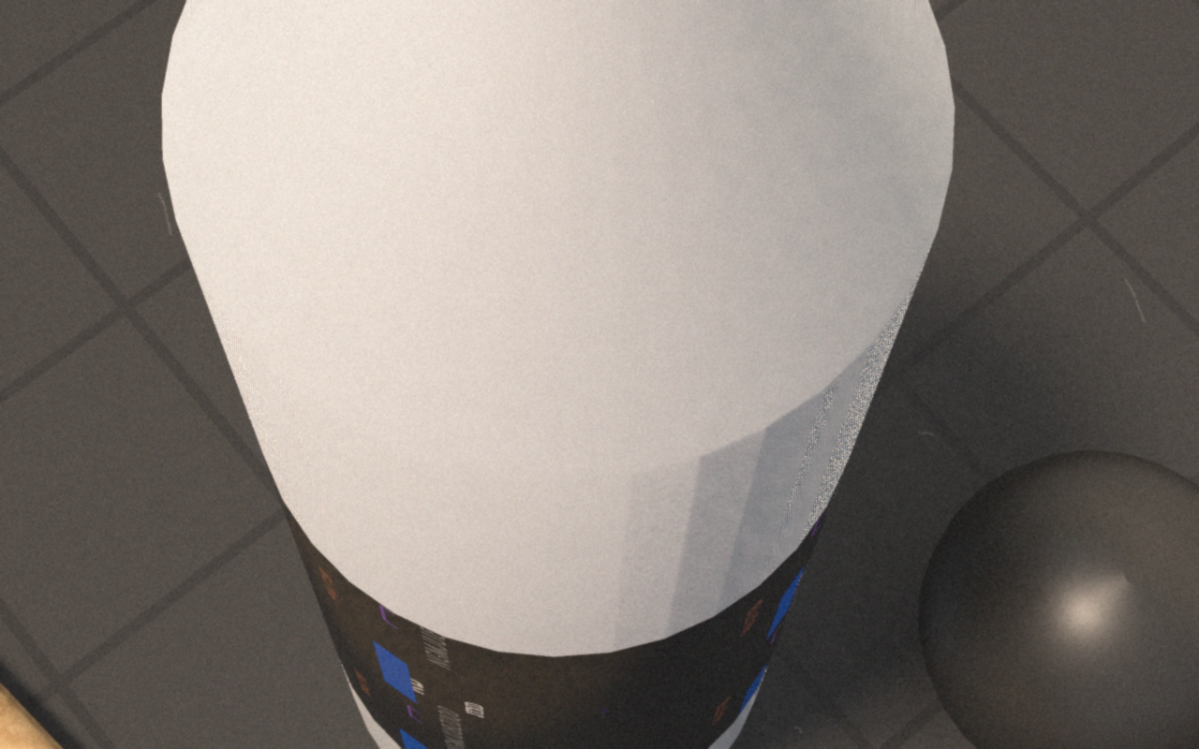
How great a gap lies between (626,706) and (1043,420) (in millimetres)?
175

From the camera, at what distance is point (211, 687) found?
458 mm

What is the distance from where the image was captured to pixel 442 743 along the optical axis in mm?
380

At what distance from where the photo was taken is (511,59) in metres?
0.20

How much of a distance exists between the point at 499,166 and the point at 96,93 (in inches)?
12.68

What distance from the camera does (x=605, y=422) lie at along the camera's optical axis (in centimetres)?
22.6

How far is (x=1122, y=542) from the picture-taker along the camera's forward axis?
0.40m

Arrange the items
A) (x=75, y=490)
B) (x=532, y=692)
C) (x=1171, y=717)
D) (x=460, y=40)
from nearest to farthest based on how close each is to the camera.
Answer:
(x=460, y=40) → (x=532, y=692) → (x=1171, y=717) → (x=75, y=490)

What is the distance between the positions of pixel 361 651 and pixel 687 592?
85 millimetres

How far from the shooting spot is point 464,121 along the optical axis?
0.20 metres

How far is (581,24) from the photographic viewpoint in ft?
0.64

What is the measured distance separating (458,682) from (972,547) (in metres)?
0.13

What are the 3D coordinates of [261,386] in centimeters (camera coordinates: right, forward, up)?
(-3.8, 24.8, -0.1)

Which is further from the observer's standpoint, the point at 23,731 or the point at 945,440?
the point at 945,440

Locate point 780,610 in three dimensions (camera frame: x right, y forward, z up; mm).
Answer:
(29, 352, -37)

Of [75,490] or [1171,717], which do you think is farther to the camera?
[75,490]

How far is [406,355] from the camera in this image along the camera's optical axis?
22.3 centimetres

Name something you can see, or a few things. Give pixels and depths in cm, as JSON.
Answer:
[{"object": "ball", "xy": [1069, 608], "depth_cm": 40.1}]
